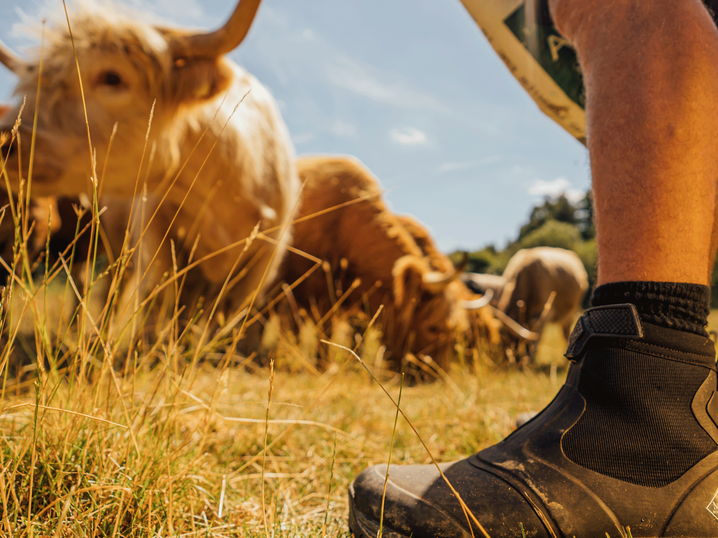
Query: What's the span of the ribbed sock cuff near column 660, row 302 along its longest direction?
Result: 90 millimeters
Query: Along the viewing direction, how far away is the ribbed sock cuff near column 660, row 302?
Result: 436 millimeters
